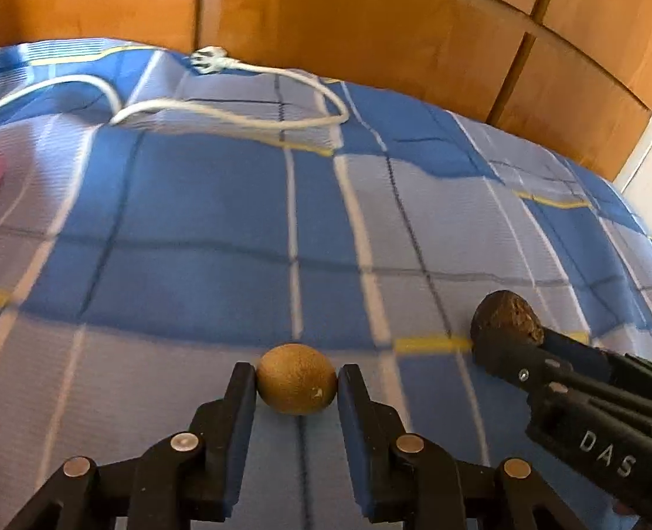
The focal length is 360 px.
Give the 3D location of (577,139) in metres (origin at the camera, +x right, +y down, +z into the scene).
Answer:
(0.425, -0.211, 0.468)

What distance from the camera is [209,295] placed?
151mm

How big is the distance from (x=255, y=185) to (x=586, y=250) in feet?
0.972

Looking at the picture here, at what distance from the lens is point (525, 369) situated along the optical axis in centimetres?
12.4

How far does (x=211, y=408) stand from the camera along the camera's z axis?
88 mm

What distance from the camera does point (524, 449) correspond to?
0.441 feet

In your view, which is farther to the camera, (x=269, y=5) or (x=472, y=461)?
(x=269, y=5)

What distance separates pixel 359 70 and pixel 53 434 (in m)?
0.420

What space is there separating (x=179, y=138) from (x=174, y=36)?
199 mm

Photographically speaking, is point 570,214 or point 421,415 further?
point 570,214

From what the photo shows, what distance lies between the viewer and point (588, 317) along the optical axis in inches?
8.39

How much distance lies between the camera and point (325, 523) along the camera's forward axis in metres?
0.099

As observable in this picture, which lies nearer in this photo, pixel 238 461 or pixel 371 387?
pixel 238 461

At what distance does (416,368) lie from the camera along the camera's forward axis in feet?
0.506

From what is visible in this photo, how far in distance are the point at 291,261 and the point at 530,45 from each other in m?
0.442

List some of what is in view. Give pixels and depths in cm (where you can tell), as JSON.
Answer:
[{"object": "blue plaid bedcover", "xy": [204, 234], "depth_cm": 17.2}, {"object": "white power cable", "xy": [234, 117]}, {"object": "small brown kiwi", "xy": [296, 379], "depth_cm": 10.4}]

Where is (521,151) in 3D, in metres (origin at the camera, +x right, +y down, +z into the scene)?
(0.246, -0.142, 0.386)

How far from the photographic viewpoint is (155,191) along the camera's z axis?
17.7 cm
